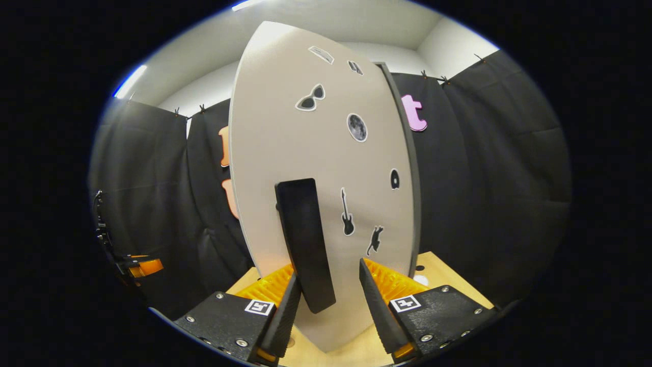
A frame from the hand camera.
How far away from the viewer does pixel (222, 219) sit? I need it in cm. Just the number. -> 91.6
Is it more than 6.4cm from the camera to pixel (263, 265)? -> Yes
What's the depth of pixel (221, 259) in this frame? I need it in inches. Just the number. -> 29.9
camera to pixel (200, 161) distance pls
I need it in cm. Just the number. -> 88.4
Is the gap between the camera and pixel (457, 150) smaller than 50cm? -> No
